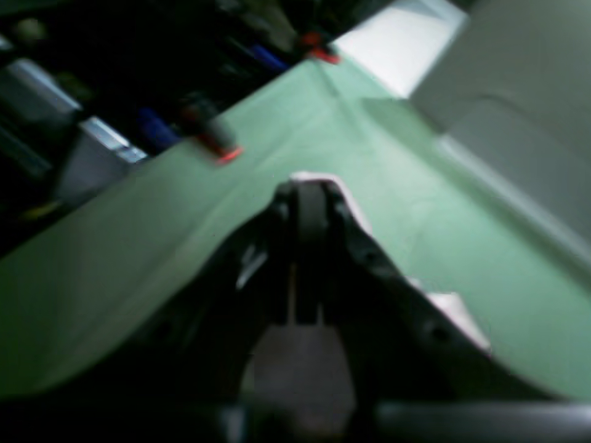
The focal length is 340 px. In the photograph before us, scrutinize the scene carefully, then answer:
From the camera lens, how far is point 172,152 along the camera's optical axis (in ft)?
1.43

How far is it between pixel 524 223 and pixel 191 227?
0.60 m

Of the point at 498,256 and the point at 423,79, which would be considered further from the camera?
the point at 423,79

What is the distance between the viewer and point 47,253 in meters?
0.32

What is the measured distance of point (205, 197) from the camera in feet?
1.35

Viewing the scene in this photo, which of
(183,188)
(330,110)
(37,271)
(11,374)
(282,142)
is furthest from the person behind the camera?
(330,110)

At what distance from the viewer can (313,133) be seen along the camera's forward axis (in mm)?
559

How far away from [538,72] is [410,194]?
0.942 feet

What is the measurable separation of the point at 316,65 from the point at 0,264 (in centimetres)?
62.2

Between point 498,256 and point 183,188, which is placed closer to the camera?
point 183,188

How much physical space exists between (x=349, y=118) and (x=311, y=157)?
154 millimetres

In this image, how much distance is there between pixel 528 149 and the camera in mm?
609

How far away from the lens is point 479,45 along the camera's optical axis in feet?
1.85

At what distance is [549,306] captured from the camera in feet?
1.70

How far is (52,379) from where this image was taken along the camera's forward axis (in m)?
0.26

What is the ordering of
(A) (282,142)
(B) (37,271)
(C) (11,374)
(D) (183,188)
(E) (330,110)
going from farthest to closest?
(E) (330,110) → (A) (282,142) → (D) (183,188) → (B) (37,271) → (C) (11,374)

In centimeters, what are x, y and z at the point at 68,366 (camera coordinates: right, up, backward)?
(-18.5, -11.8, -27.2)

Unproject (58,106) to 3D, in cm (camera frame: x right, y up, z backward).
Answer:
(-31.2, 15.2, -44.3)

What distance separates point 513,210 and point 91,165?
0.71m

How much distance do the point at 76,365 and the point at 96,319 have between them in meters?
0.04

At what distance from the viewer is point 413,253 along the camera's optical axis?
18.88 inches

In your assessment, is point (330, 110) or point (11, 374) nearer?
point (11, 374)

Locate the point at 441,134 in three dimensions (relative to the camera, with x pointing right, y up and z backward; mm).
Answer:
(298, 178, -679)
